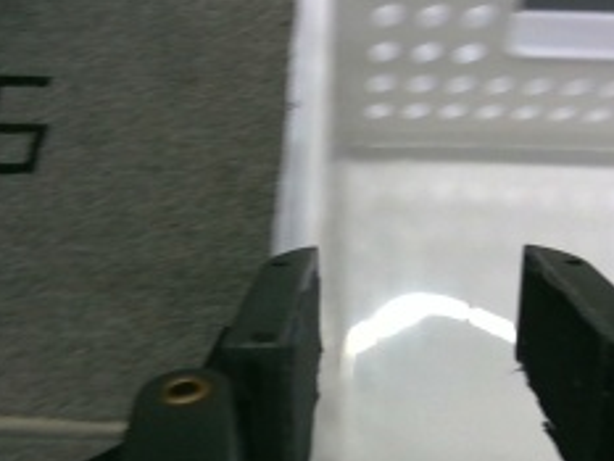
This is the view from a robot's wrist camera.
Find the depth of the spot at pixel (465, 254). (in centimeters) Estimated at 22.1 centimeters.
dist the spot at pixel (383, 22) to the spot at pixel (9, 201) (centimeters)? My estimate is 96.1 centimeters.
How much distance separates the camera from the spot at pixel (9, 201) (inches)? The spot at pixel (9, 201) sits about 39.5 inches away.
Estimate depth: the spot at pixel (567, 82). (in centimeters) 20.7 centimeters, roughly.
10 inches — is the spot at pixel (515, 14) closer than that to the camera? yep
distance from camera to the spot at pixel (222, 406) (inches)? 2.7 inches.
